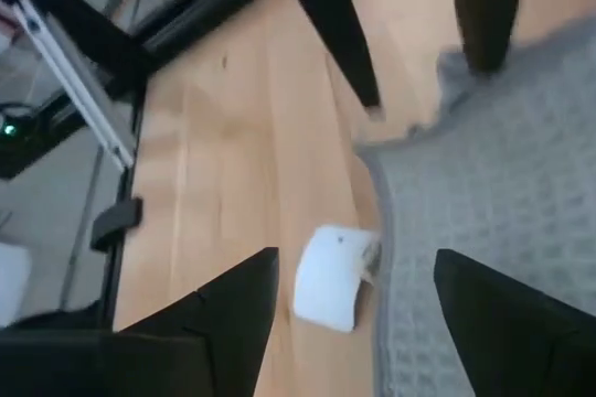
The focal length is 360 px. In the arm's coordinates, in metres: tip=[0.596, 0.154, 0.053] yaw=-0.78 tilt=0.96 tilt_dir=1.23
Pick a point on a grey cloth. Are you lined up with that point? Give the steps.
Grey cloth: pixel (535, 185)
Where the gripper would land if lowered vertically: (414, 289)
Offset right in the picture ≈ 0.050 m
Offset up in the picture ≈ 0.031 m
Picture right, in the arm's axes = (cos(yaw), sin(yaw)) = (cos(-0.78), sin(-0.78)) = (0.711, -0.703)
Picture up, in the arm's axes = (-sin(yaw), cos(yaw)) = (0.703, 0.711)
Move = offset right × picture right + offset up × picture up = 0.050 × (0.711, -0.703) + 0.031 × (0.703, 0.711) = (0.057, -0.013) m
Target = tip + move = (0.596, 0.154) + (0.057, -0.013) = (0.653, 0.141) m
Distance to move = √(0.057² + (-0.013)²) = 0.058 m
Lined up (within 0.02 m)? 0.058 ≥ 0.02, so no
